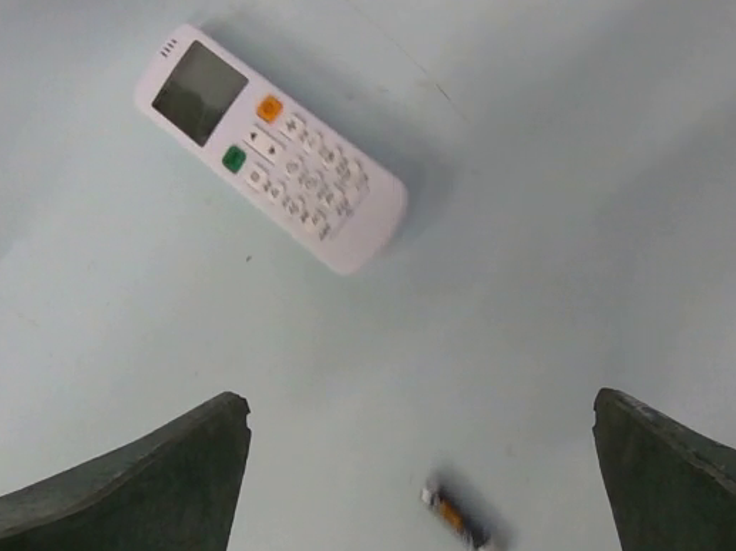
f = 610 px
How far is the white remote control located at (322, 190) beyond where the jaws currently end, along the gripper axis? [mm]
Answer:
~125 millimetres
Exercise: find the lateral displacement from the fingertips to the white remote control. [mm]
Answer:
left: 41 millimetres
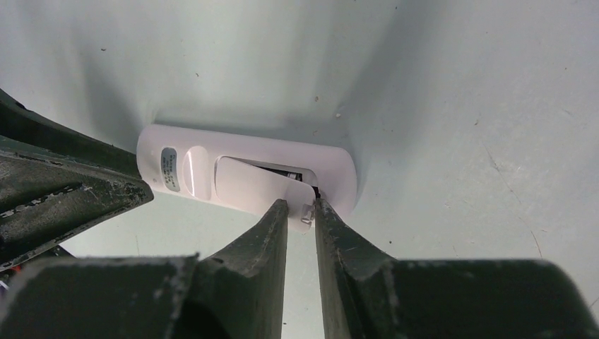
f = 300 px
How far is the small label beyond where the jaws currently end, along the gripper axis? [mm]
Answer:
~40 millimetres
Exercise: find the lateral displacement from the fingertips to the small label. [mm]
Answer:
left: 79 millimetres
